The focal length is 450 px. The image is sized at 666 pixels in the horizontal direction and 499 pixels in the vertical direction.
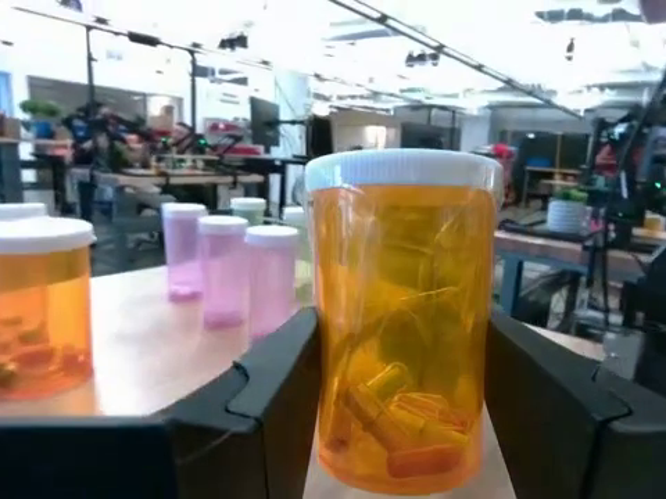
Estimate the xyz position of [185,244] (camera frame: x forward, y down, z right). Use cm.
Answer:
(30.0, -0.3, -9.5)

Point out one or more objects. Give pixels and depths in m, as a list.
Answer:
- orange medicine bottle [400, 319]: 0.089 m
- white cap [401, 169]: 0.087 m

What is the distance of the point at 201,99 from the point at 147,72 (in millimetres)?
537

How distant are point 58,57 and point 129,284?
16.392 ft

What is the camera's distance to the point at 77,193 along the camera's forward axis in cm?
360.4

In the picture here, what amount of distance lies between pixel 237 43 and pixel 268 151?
1.550m

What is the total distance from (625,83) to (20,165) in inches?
232.17

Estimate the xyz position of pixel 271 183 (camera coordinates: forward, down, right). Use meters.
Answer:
(3.798, -0.548, -0.504)

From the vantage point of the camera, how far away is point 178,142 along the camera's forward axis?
365.0cm

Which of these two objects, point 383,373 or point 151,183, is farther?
point 151,183

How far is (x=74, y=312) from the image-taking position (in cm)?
20.3

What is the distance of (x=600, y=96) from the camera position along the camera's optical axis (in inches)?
184.99

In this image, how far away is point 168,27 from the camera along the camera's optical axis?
14.763 feet

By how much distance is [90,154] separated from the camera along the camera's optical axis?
354.2cm

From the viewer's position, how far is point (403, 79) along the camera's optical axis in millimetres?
4940

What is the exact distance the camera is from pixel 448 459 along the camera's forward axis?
0.089 metres

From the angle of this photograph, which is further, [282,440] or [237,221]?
[237,221]

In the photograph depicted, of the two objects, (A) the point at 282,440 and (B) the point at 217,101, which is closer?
(A) the point at 282,440
